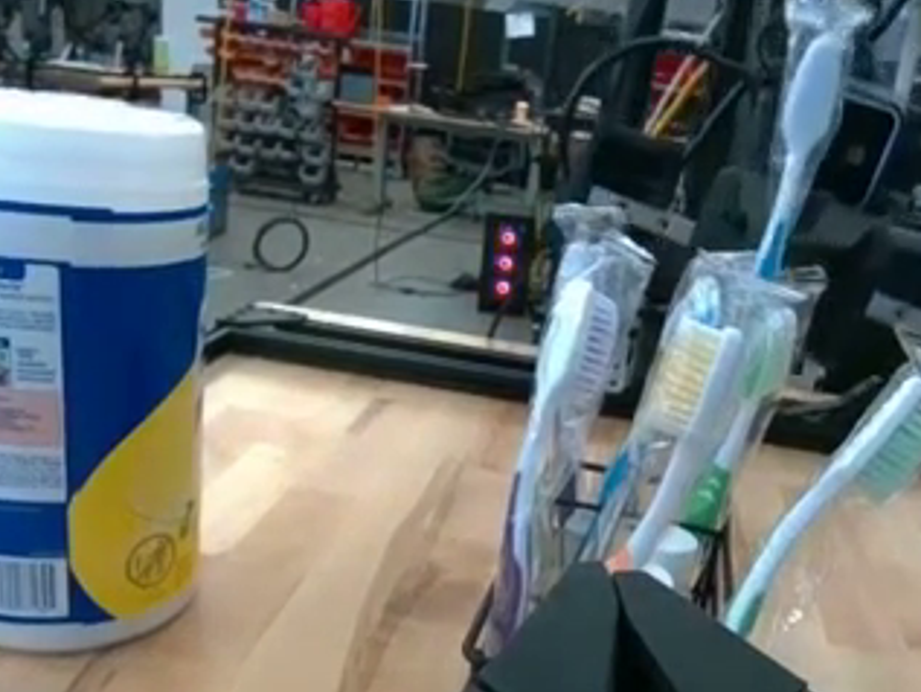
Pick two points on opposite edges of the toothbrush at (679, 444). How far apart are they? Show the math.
Physical span ≈ 5.9 cm
Edge pixels: (658, 543), (706, 327)
Apparent span = √((706 - 658)² + (543 - 327)²) = 221 px
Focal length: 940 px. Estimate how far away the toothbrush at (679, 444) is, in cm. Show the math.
Distance from the camera = focal length × physical span / apparent span = 940 × 5.9 / 221 = 25.1 cm
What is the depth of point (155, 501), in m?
0.385
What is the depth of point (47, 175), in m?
0.318
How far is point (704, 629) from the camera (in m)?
0.088
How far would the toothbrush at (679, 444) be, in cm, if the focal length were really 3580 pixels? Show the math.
Distance from the camera = focal length × physical span / apparent span = 3580 × 5.9 / 221 = 95.6 cm
